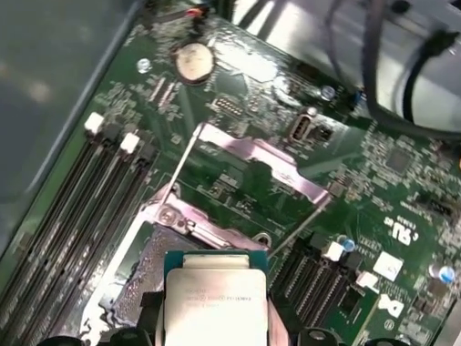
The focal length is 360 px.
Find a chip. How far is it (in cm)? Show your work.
Pixel: (398, 161)
Edge pixels: (388, 155), (408, 165)
Apparent size = √((408 − 388)² + (165 − 155)²) = 22 px
Actual size ≈ 1.2 cm
Distance from the camera = focal length × actual size / apparent size = 360 × 1.2 / 22 = 19.6 cm
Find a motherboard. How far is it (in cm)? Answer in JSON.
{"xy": [211, 142], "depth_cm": 19.6}
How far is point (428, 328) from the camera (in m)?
0.193
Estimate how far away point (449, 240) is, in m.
0.194
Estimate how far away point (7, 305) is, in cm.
19.2
